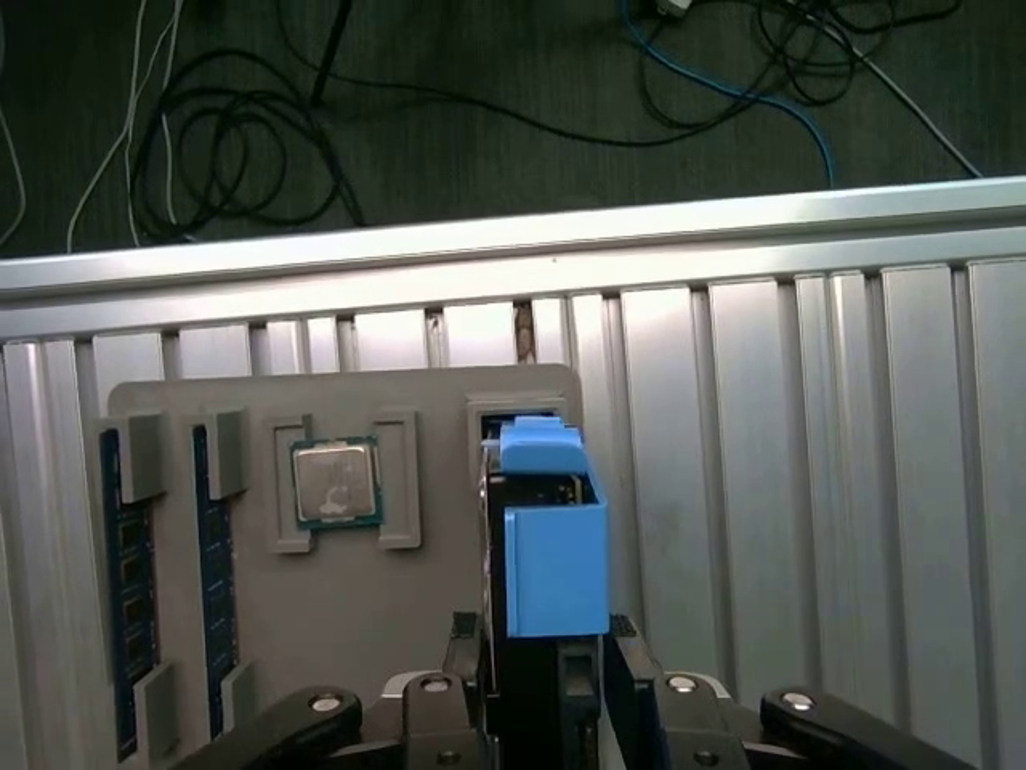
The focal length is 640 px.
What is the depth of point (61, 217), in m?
1.133
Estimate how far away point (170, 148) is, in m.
1.125
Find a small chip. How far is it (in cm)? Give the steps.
Pixel: (337, 474)
Edge pixels: (333, 440), (339, 525)
Size in the image = sqrt((339 - 333)^2 + (525 - 440)^2) = 85 px
True size: about 3.6 cm
Depth = focal length * true size / size in the image = 640 * 3.6 / 85 = 27.1 cm
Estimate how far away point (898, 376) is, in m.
0.288
